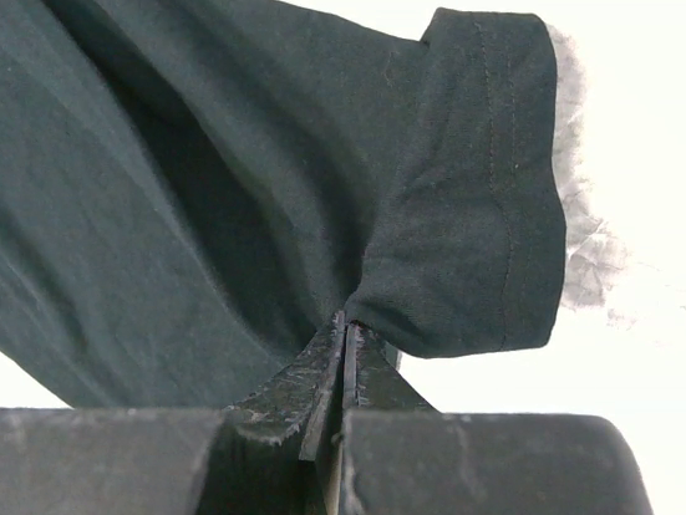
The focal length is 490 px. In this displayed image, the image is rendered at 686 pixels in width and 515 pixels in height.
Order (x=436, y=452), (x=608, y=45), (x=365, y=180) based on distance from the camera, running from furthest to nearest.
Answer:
1. (x=365, y=180)
2. (x=608, y=45)
3. (x=436, y=452)

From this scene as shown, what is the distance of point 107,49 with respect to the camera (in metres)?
0.24

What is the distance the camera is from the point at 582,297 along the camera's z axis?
0.18m

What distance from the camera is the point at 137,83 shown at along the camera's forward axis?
24.3cm

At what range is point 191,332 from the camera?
28.6 cm

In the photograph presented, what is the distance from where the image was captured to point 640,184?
16.1 centimetres

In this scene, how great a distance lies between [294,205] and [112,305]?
0.16 metres

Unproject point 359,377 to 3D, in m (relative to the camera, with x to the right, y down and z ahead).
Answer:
(0.003, 0.023, 0.093)

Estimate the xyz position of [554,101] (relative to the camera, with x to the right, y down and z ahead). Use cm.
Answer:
(7.1, -5.2, 16.0)

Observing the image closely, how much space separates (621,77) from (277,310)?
6.88 inches

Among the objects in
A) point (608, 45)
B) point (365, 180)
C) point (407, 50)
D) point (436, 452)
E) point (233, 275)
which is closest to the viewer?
point (436, 452)

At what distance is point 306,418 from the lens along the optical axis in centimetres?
7.3

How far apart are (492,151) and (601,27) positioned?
5.1cm

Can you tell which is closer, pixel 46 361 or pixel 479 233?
pixel 479 233

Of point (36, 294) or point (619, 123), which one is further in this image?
point (36, 294)

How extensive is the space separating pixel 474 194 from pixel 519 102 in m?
0.04

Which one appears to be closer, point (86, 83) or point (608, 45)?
point (608, 45)

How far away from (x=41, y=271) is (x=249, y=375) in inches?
6.59

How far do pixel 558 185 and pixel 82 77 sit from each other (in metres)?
0.23

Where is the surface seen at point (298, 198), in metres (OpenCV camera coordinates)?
(-0.019, -0.026, 0.216)

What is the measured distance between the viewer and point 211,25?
0.21 meters

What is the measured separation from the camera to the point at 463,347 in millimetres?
169

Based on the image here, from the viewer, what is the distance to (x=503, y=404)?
21.0 centimetres
